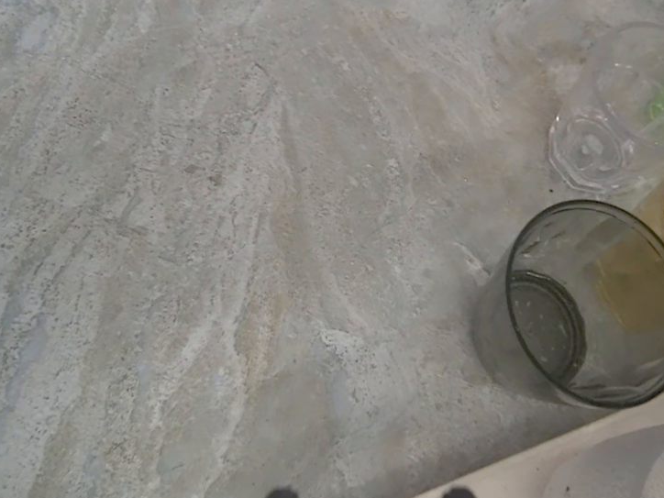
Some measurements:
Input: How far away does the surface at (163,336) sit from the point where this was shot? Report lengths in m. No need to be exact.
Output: 0.30 meters
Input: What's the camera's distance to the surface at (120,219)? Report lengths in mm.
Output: 310 millimeters
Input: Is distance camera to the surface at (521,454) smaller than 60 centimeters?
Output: Yes
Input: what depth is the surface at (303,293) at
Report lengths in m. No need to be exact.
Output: 0.31 meters
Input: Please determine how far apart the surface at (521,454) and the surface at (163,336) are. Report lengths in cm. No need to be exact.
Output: 17 centimeters
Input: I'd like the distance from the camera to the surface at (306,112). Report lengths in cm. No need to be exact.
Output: 33 centimeters
